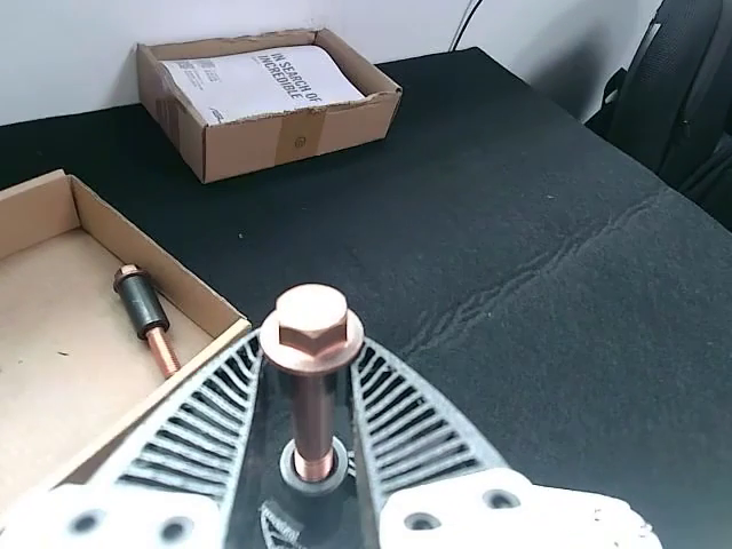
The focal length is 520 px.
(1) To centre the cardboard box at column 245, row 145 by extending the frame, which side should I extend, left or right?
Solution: left
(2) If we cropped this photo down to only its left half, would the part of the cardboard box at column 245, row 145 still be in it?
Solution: yes
